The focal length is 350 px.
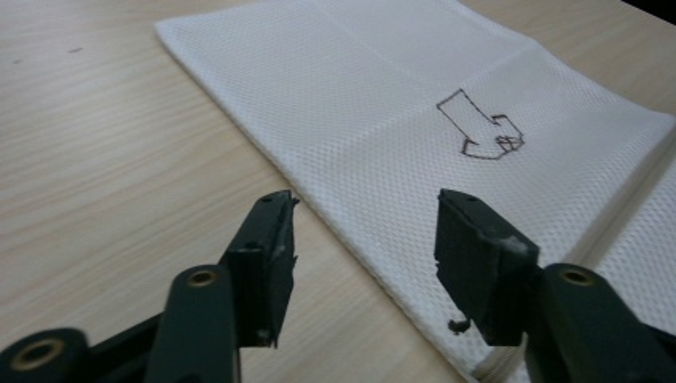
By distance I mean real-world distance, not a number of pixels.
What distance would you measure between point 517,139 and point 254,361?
23.2cm

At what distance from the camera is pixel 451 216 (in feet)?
0.302

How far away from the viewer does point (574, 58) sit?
36.4cm

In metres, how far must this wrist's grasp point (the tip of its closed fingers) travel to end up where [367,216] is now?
0.088

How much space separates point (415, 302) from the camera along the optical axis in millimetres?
172

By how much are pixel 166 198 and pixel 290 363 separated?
111mm

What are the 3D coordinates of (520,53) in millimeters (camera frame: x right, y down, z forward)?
(183, -138, 344)

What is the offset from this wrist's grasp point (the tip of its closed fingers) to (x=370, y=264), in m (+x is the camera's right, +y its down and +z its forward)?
(0.008, 0.031, 0.069)

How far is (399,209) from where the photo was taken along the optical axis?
20.8cm

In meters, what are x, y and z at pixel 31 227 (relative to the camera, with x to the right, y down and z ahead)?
(-0.152, 0.018, 0.169)

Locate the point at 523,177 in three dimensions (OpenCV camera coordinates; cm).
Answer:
(12.6, -0.9, 23.5)

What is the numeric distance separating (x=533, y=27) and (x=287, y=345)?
0.433 meters

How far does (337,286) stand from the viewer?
0.572 ft

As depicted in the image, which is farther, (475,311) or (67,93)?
(67,93)

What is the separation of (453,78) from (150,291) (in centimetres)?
27.1

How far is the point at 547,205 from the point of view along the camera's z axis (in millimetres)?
223

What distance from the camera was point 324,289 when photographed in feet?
0.565

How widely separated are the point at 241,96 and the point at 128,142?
7.9cm

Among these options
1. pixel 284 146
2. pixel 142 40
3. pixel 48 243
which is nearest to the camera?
pixel 48 243

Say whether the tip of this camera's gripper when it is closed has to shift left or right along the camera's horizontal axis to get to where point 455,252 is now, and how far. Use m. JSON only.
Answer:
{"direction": "right", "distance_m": 0.021}

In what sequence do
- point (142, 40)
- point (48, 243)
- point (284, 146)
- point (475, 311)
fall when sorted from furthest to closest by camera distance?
point (142, 40)
point (284, 146)
point (48, 243)
point (475, 311)

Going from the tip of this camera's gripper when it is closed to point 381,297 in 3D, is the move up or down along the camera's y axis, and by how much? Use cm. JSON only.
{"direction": "down", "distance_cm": 4.6}

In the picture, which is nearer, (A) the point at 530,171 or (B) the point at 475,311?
(B) the point at 475,311

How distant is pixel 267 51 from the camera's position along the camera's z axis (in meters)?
0.280

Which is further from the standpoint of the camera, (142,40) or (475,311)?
(142,40)

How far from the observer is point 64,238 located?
169 mm

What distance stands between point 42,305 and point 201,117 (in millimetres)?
135
